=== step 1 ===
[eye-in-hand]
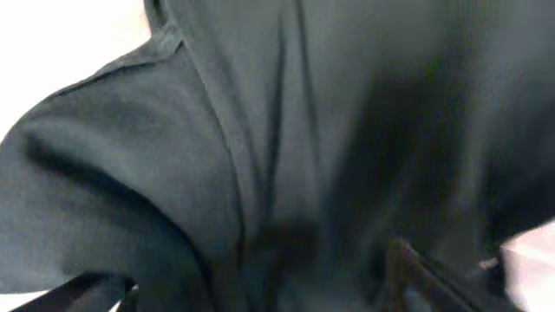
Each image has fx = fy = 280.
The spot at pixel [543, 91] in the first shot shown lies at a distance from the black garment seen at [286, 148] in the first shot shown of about 14.6 centimetres.
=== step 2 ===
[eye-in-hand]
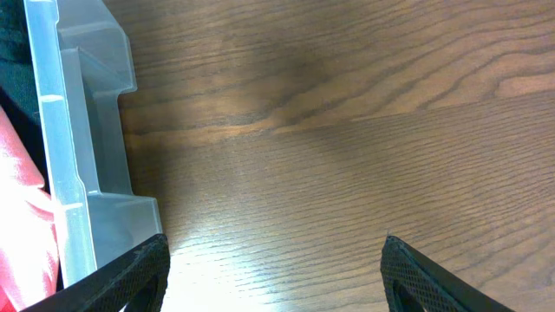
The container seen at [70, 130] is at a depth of 13.0 centimetres.
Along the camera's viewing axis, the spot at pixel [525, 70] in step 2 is 27.7 centimetres out.
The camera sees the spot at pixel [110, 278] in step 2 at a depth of 6.4 centimetres.
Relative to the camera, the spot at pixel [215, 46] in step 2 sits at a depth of 27.1 centimetres.
